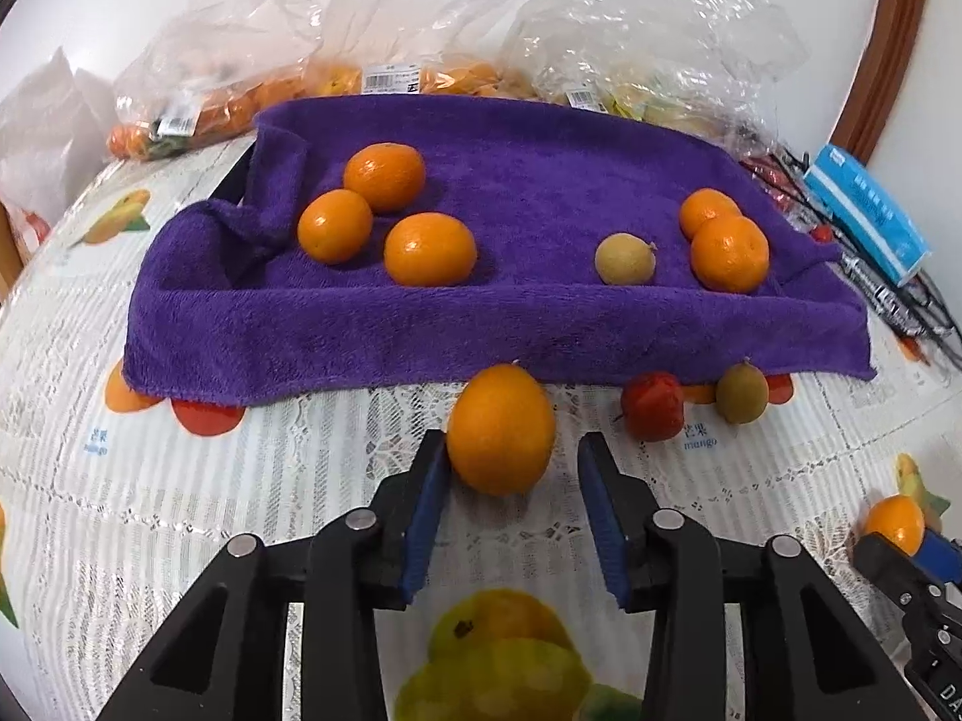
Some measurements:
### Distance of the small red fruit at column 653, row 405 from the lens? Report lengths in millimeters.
129

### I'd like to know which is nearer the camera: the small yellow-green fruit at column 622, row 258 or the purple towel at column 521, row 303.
purple towel

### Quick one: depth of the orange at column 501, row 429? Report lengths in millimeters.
104

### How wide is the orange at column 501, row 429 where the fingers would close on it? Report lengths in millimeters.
30

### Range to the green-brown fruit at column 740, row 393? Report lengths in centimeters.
14.1

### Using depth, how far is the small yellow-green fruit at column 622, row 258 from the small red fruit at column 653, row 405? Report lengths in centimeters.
6.9

